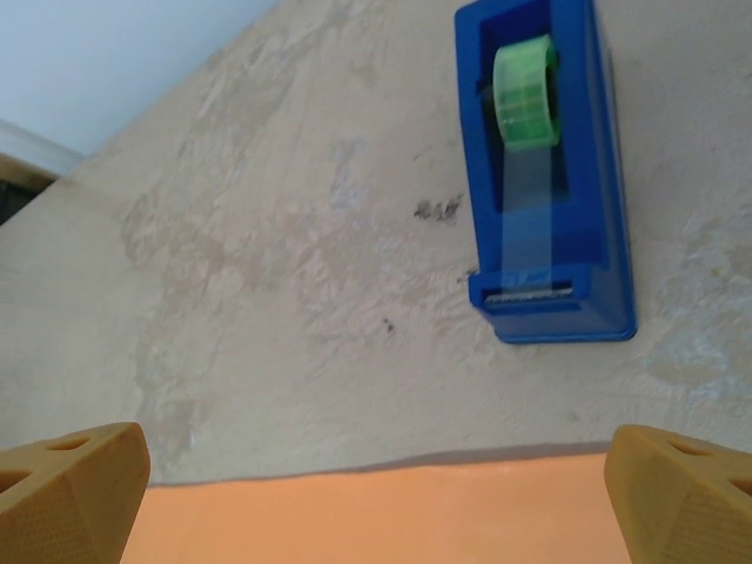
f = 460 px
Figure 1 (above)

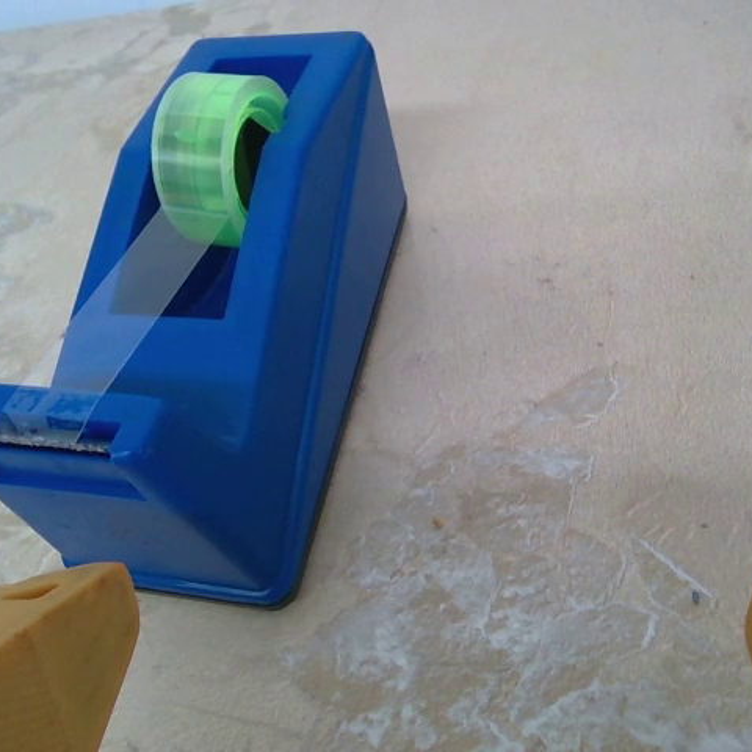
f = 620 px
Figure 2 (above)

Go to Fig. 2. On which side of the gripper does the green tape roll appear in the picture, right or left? Left.
